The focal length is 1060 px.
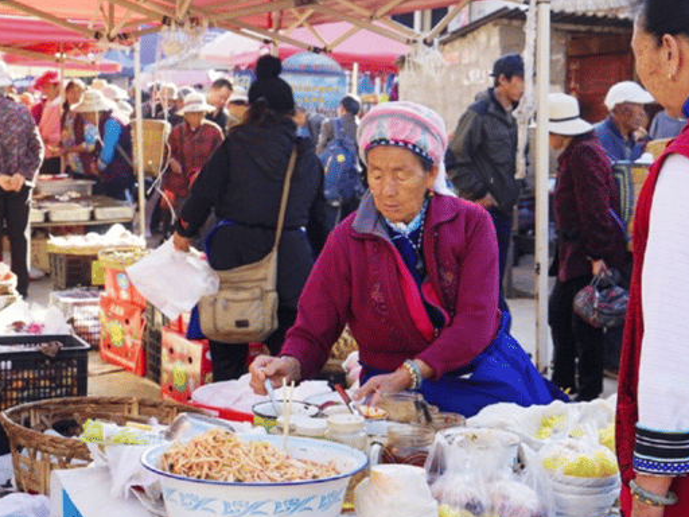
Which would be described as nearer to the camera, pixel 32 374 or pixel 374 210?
pixel 374 210

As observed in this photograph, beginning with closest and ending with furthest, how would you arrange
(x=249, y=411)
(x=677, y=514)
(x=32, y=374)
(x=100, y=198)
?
(x=677, y=514), (x=249, y=411), (x=32, y=374), (x=100, y=198)

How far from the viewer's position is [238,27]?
8.12 meters

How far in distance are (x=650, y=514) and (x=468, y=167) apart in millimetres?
5422

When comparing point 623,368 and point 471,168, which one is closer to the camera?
point 623,368

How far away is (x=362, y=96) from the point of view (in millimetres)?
21216

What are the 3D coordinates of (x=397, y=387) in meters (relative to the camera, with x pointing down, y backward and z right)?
(0.37, -3.05, 0.15)

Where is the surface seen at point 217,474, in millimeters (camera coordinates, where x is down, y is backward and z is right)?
(424, -2092, -250)

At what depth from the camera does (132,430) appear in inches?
123

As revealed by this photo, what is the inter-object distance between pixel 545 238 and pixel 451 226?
193cm

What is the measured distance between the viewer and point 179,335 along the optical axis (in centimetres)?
628

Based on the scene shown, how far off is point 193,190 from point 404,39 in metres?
2.29

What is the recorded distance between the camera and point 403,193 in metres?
3.25

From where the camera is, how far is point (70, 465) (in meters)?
3.56

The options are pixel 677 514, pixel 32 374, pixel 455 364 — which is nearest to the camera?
pixel 677 514

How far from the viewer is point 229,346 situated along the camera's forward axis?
223 inches

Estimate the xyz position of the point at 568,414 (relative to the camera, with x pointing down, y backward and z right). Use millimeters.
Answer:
(426, -2902, 614)

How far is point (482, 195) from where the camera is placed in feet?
23.5

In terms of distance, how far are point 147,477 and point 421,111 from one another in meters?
1.52

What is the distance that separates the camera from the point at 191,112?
11184 millimetres

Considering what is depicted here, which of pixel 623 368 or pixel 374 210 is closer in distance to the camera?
pixel 623 368

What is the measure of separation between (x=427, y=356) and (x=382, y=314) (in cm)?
21

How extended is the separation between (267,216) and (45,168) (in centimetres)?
1016
